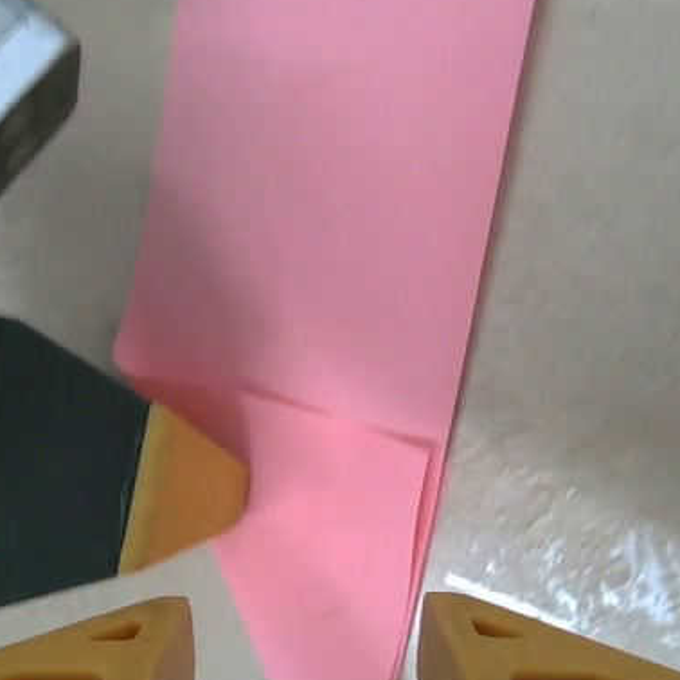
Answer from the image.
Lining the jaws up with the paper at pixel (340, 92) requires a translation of 0.006m to the right and 0.057m up.
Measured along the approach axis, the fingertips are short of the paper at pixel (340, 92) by 0.102m.
